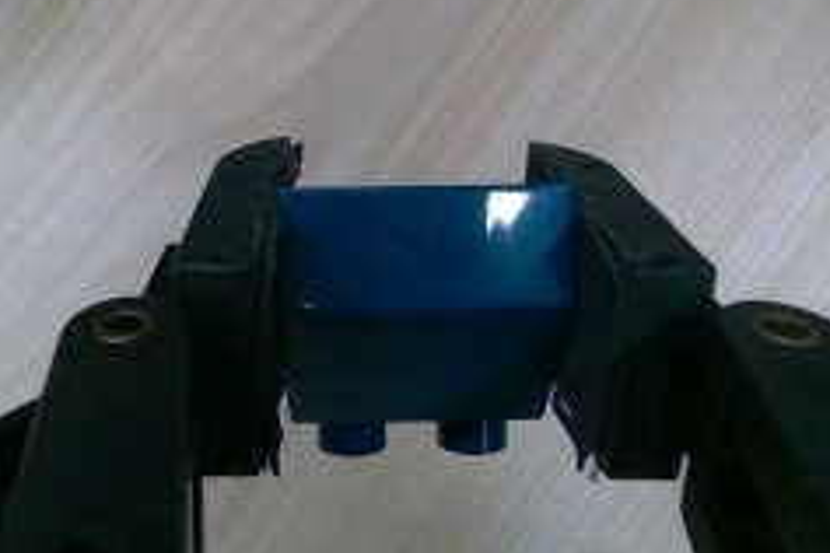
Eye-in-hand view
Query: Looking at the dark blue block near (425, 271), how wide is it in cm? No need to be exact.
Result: 3 centimetres
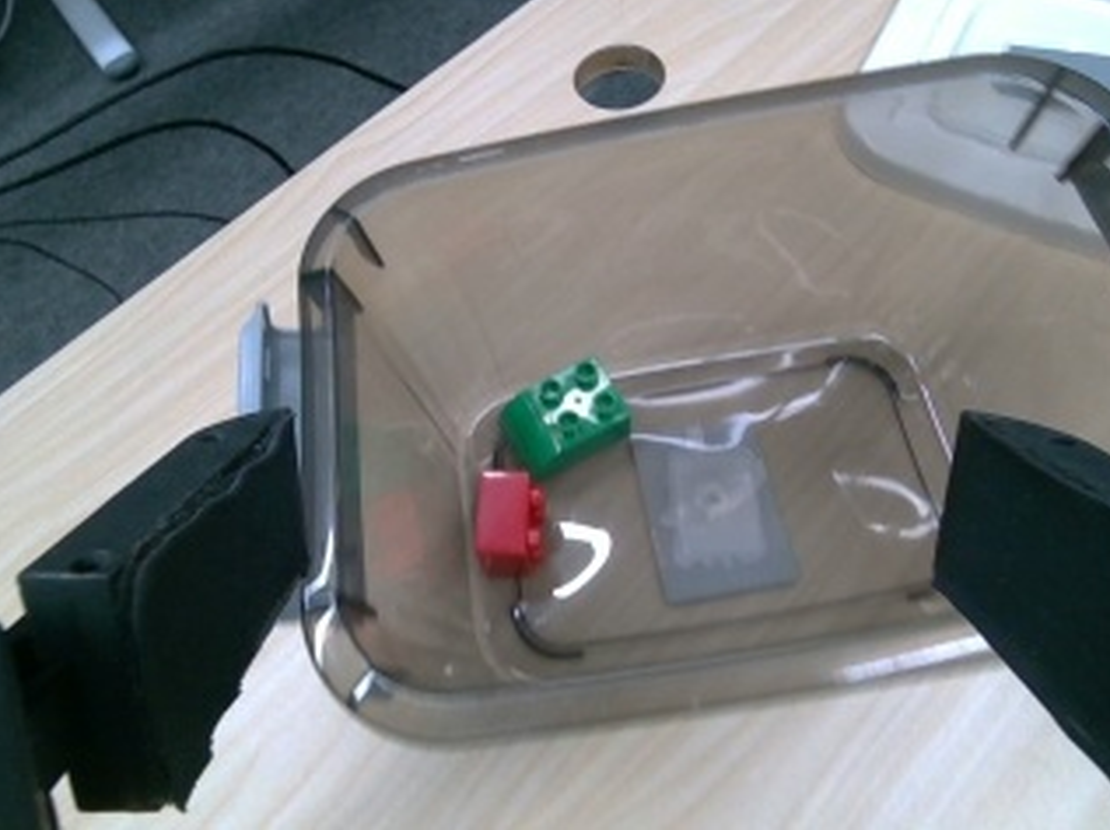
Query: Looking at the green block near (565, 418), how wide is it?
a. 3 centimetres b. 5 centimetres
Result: b
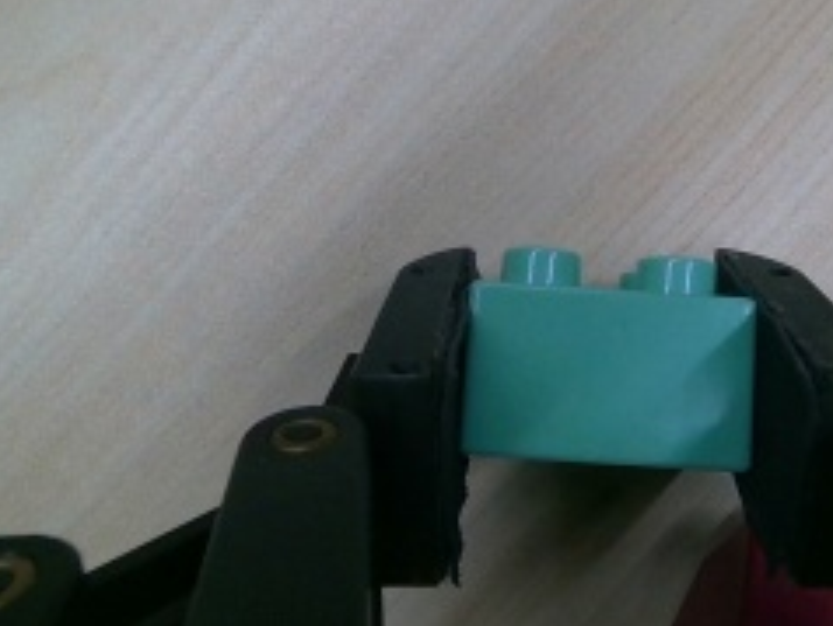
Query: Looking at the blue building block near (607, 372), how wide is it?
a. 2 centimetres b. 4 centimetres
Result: a
